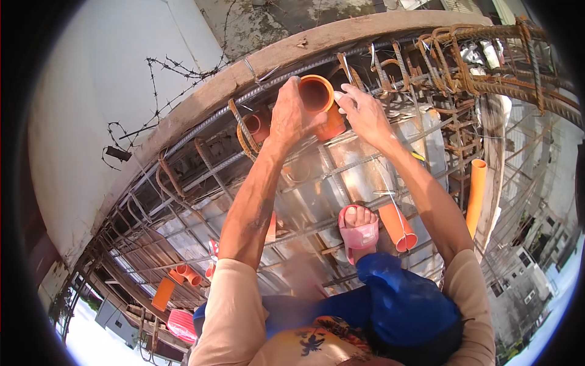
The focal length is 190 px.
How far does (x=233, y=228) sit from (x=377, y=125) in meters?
0.27

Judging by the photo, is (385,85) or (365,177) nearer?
(385,85)

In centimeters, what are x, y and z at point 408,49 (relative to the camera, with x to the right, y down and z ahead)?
(26.7, -34.9, 33.1)

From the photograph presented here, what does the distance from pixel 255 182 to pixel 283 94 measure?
0.557ft

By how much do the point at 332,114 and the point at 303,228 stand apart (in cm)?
30.4

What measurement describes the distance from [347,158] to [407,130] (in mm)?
174

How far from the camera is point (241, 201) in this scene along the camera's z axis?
0.29 m

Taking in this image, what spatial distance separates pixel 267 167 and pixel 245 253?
0.15 m

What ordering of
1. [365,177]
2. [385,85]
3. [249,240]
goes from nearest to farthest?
[249,240] → [385,85] → [365,177]

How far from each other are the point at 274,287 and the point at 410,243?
526 mm

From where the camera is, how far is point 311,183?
477mm

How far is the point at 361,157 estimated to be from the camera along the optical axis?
0.44 metres

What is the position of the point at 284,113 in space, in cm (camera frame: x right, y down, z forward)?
(-3.5, -13.1, 32.0)

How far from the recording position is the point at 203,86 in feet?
0.98

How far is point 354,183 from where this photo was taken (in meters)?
0.48

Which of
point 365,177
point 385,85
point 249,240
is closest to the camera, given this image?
point 249,240

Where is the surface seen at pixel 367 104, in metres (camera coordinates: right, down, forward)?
(0.102, -0.132, 0.271)

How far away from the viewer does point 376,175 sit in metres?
0.48

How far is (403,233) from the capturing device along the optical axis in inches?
18.31

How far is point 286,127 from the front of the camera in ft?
1.09

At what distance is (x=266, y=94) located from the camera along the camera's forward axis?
1.756ft
